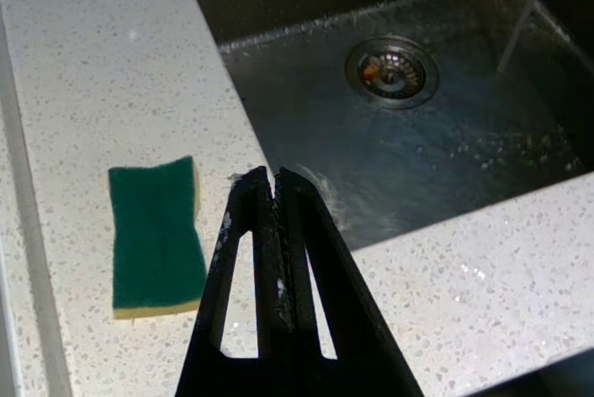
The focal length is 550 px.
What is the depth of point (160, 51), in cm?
41.7
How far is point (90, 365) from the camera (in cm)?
31.0
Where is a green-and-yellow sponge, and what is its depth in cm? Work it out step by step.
Position in the image: (155, 235)
Edges: (114, 241), (197, 234)
Size in the image = √((197 - 114)² + (241 - 234)²) = 83 px
Actual size ≈ 5.3 cm
Depth = focal length · actual size / size in the image = 550 · 5.3 / 83 = 35.1 cm
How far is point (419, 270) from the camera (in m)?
0.336
